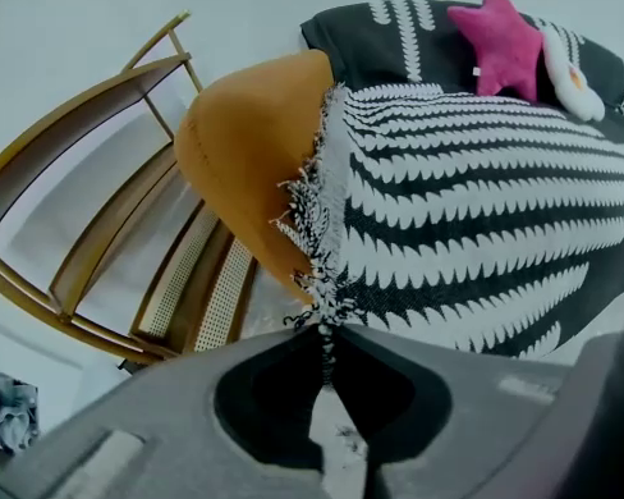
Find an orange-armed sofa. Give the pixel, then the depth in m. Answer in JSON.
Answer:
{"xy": [248, 147], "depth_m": 0.131}

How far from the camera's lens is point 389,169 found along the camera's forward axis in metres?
0.231

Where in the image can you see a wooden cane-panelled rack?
(91, 238)

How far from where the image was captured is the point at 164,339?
1.969ft

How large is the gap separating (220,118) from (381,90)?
1.770 feet

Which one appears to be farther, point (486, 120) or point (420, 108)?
point (420, 108)

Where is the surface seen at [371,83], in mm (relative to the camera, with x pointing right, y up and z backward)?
(170, 494, -440)

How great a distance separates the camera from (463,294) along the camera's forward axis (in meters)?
0.157

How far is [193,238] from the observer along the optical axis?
0.792m

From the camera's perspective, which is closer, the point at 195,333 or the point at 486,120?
the point at 486,120

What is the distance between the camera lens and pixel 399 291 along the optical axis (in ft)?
0.572

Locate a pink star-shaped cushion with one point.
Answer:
[507,35]

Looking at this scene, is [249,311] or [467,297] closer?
[467,297]

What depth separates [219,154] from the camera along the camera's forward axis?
124mm

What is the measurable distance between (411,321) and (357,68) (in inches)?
25.63

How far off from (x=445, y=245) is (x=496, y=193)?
0.105m

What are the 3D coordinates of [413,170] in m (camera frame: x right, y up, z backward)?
(0.134, 0.104, -0.222)

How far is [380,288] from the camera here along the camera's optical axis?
0.174m

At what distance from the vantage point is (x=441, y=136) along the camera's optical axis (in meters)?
0.240

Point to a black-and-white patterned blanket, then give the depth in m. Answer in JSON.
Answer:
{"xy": [472, 198], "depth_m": 0.182}

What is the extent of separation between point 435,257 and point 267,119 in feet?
0.676
